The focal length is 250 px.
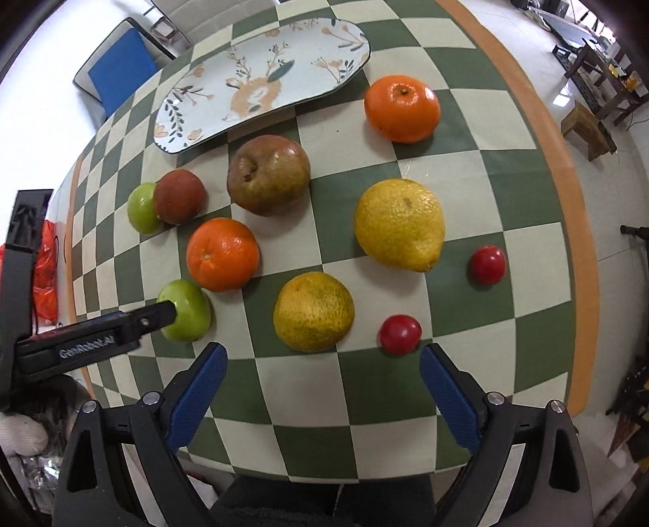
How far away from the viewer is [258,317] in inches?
8.53

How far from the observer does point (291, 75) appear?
213mm

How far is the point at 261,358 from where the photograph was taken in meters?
0.215

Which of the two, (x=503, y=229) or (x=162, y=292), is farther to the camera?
(x=162, y=292)

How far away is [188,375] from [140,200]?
0.222 metres

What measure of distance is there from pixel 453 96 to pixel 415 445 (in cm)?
33.5

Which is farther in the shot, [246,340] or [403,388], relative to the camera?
[246,340]

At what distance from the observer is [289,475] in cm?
20.3

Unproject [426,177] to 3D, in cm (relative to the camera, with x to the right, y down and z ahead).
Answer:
(8.4, -7.2, 18.8)

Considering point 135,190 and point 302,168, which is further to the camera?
point 135,190

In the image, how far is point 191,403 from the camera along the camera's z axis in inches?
2.74

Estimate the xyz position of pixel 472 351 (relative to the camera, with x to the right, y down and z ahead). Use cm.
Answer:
(12.3, 7.2, 17.2)

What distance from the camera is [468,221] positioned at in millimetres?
178

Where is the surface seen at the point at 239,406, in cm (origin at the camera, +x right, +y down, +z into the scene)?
(-8.9, 14.8, 21.9)

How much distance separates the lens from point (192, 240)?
7.18 inches

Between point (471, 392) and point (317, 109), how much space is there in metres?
0.249

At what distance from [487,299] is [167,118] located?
0.409 meters

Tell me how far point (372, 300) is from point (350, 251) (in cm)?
4.3

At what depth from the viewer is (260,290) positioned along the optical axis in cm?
21.7

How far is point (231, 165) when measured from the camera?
171 mm

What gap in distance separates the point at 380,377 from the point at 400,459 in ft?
0.321
